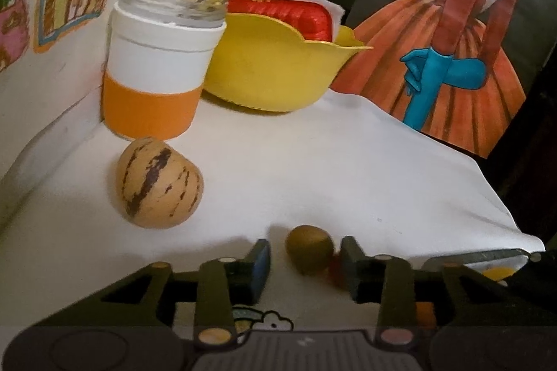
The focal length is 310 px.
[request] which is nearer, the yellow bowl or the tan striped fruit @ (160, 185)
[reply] the tan striped fruit
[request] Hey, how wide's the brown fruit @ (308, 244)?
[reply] 2.6 centimetres
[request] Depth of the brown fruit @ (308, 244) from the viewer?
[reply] 16.6 centimetres
